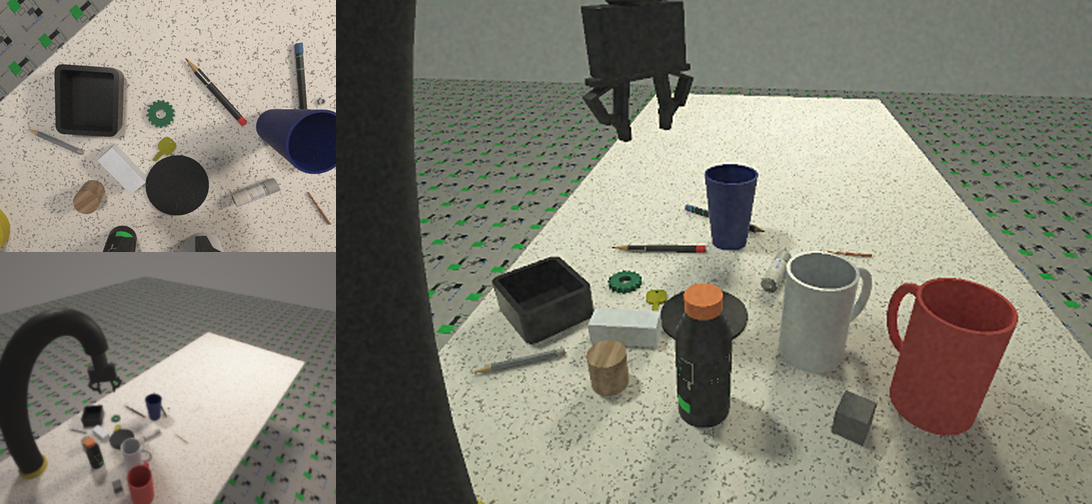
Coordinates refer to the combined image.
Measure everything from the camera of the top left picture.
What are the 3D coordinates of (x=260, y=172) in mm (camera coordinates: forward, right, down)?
(363, 146, 73)

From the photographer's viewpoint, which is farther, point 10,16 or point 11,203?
point 10,16

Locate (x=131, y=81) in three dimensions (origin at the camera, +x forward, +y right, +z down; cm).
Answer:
(33.2, -5.3, -6.4)

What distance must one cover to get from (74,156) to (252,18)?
1.076ft

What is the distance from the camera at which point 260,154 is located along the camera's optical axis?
0.36m

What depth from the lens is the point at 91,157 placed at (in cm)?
35.1

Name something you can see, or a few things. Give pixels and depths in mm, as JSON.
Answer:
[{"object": "gear", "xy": [158, 120], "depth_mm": 336}, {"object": "pen", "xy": [217, 93], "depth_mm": 329}, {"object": "cup", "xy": [304, 138], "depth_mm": 310}, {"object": "tray", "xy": [88, 100], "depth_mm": 332}, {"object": "cylinder", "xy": [88, 196], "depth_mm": 323}, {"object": "key", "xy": [165, 147], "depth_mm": 347}]

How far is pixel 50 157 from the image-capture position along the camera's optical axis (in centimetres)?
34.9

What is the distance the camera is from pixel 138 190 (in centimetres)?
36.3

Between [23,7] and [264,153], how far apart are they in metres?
1.12

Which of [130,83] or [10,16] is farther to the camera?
[10,16]

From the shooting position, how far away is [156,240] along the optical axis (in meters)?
0.38

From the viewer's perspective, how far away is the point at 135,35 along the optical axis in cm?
32.1

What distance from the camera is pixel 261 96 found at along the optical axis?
13.44 inches

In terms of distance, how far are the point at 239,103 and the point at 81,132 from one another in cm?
22.8

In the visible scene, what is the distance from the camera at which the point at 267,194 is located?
0.35m

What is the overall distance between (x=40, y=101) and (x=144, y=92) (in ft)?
0.49

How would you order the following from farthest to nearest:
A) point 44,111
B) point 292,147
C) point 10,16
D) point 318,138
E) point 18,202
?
point 10,16 → point 18,202 → point 44,111 → point 292,147 → point 318,138
